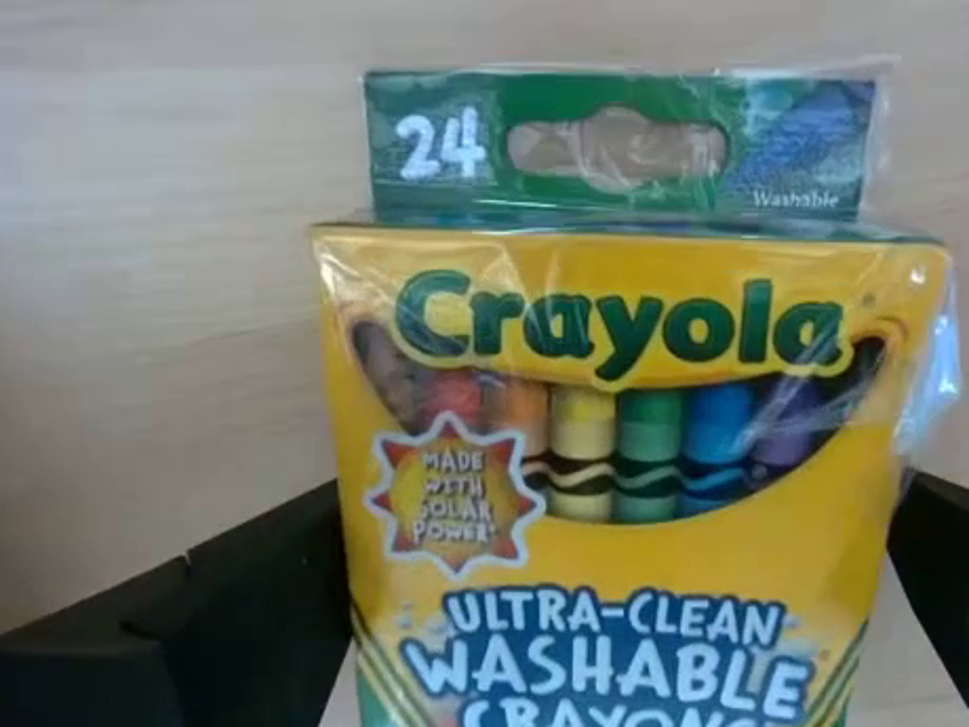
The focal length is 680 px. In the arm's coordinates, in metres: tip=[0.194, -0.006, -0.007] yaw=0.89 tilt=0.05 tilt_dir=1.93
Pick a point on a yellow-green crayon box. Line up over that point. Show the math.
Yellow-green crayon box: pixel (633, 551)
Where the gripper would land: (625, 505)
Error right in the image ~ -0.003 m
Error up in the image ~ 0.008 m, after correcting for the viewing angle (in raw pixels, the point is below the landing spot)
Image right, in the arm's axes = (cos(yaw), sin(yaw)) = (cos(0.89), sin(0.89)) = (0.629, 0.777)
Image up, in the arm's axes = (-sin(yaw), cos(yaw)) = (-0.777, 0.629)
Move = error right * image right + error up * image up = -0.003 * (0.629, 0.777) + 0.008 * (-0.777, 0.629) = (-0.008, 0.003) m
Target = tip + move = (0.194, -0.006) + (-0.008, 0.003) = (0.186, -0.003) m
Distance to move = sqrt((-0.008)**2 + 0.003**2) = 0.009 m
Lined up before the move (within 0.02 m)? 0.009 < 0.02, so yes
